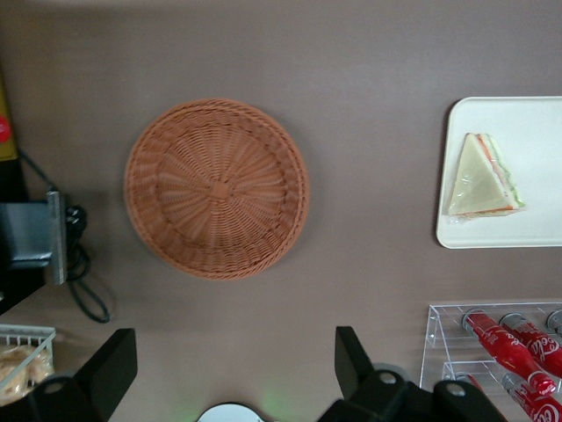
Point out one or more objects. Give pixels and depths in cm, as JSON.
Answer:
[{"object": "tray", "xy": [539, 132], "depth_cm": 58.0}, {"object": "dark reddish-brown wicker basket", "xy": [218, 187], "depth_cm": 57.8}]

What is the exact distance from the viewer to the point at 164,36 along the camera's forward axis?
530 millimetres

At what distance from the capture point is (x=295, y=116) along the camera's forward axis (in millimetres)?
566

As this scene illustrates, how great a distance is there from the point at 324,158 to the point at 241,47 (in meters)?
0.221

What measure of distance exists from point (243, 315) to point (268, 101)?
1.306ft

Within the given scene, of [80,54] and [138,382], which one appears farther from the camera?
[138,382]

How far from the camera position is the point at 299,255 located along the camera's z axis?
63.2cm

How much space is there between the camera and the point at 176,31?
52.8 centimetres

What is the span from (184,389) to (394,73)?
2.378 ft

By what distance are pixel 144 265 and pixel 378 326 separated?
0.468 meters

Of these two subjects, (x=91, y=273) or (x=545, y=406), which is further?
(x=91, y=273)

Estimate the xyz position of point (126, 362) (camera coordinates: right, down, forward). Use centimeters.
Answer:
(-6.2, 5.8, 13.4)

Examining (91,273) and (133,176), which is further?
(91,273)

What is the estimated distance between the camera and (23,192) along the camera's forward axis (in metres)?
0.583

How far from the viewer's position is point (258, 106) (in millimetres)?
560

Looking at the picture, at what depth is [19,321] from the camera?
2.148ft

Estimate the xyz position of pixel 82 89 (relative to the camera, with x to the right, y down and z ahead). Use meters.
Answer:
(-0.326, -0.204, 0.547)

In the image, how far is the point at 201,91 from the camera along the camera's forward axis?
0.552 metres
